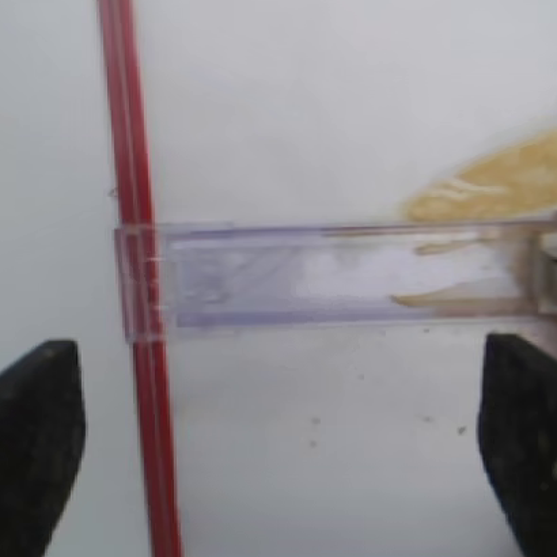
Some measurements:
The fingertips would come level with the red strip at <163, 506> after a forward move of 8.3 cm.
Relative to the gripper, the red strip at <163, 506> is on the left.
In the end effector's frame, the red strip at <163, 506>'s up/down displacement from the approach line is 10.7 cm down.
